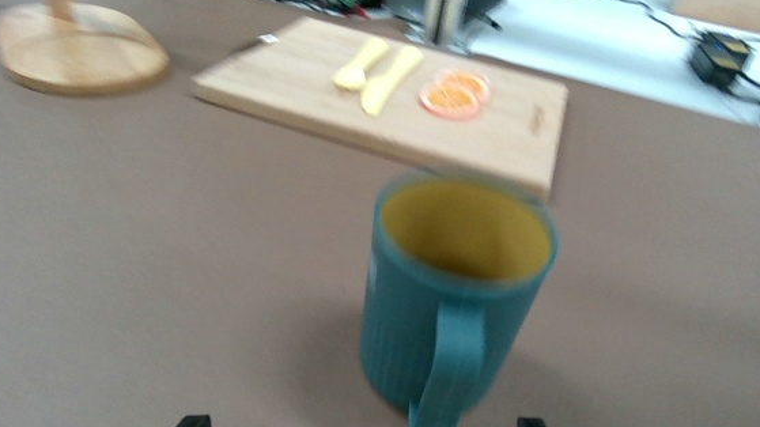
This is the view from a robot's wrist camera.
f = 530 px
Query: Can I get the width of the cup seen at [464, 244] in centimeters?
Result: around 7.0 cm
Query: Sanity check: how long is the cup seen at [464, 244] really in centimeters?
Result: around 11.7 cm
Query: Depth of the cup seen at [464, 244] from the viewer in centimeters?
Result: around 26.2 cm
